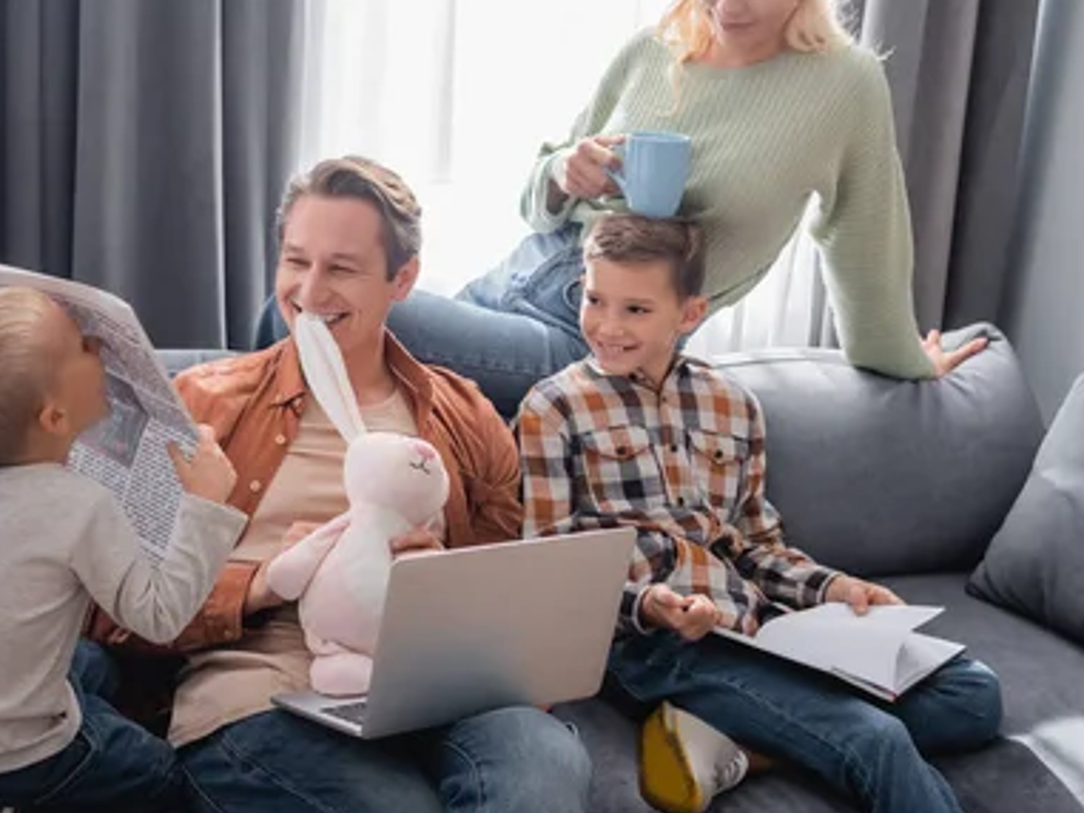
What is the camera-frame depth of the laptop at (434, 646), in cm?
150.1
